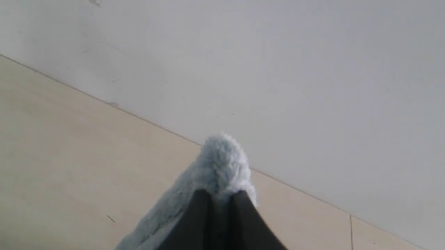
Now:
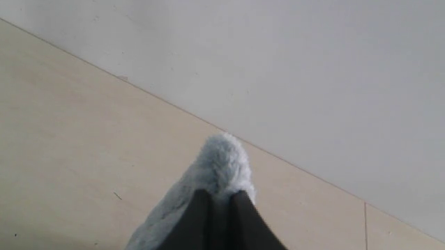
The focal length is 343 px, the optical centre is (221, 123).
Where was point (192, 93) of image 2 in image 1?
[181, 117]
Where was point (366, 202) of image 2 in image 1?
[352, 215]
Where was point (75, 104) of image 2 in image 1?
[69, 132]
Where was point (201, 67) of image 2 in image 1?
[187, 92]
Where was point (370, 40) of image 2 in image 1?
[340, 63]
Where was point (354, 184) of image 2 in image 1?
[339, 197]
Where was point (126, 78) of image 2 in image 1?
[117, 104]
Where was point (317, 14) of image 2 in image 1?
[291, 42]
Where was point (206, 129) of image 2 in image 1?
[195, 150]
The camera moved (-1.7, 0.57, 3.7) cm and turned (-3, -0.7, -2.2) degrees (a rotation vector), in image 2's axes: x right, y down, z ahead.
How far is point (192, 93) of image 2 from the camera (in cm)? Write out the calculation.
Match in image 1: (181, 117)
Lens distortion: small
Without the rotation = (181, 117) rotated by (3, 0.7, 2.2) degrees = (186, 98)
Parallax in x = 186 - 192 = -6 px, too small to triangulate
Estimated depth ≈ 69.4 cm
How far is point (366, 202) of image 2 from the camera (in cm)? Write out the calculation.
Match in image 1: (352, 215)
Lens distortion: small
Without the rotation = (352, 215) rotated by (3, 0.7, 2.2) degrees = (352, 201)
Parallax in x = 352 - 366 = -14 px
Pixels from centre = 352 - 221 = 131 px
Depth = (focal length × move right - pixels from centre × move ahead) / parallax = (343 × (-1.7) - 131 × 3.7) / (-14) = (-583.1 - 484.7) / (-14) = -1067.8 / (-14) = 76.3 cm
